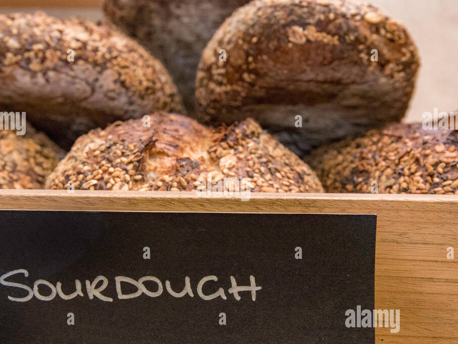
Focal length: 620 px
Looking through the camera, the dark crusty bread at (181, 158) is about 41 cm away.
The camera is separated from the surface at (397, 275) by 33 cm.
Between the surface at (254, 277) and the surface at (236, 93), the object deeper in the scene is the surface at (236, 93).
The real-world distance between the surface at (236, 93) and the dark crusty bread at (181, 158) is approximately 9 cm.
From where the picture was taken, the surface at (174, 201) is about 32 cm away.
